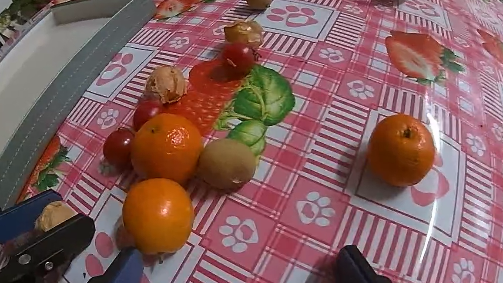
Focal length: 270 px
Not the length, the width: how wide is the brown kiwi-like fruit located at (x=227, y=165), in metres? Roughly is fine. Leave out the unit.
0.03
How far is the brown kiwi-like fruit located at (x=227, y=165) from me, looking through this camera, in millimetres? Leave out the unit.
127
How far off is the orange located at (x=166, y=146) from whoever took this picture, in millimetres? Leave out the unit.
125
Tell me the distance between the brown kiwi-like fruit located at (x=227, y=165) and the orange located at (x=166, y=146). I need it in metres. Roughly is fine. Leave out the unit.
0.03
